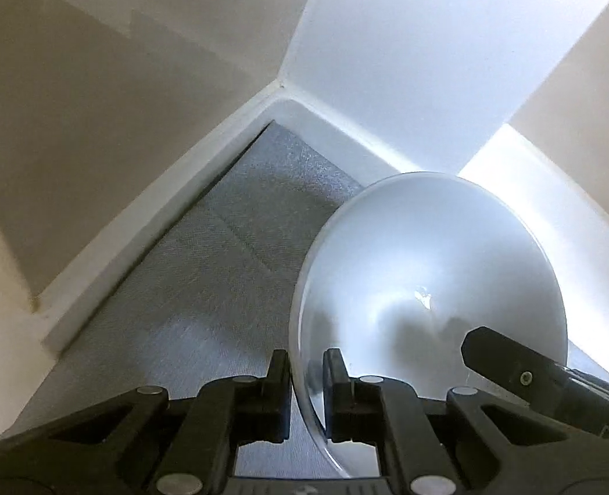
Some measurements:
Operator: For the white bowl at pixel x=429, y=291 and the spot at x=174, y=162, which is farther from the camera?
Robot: the spot at x=174, y=162
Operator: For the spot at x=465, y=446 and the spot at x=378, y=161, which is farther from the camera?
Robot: the spot at x=378, y=161
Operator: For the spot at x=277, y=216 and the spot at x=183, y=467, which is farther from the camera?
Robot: the spot at x=277, y=216
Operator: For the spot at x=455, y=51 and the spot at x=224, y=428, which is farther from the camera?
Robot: the spot at x=455, y=51
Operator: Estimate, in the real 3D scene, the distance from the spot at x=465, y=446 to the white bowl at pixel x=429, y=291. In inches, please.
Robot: 4.4 inches
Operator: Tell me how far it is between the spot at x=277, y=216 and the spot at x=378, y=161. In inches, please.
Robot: 3.0 inches
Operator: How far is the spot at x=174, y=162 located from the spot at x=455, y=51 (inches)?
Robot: 6.5 inches
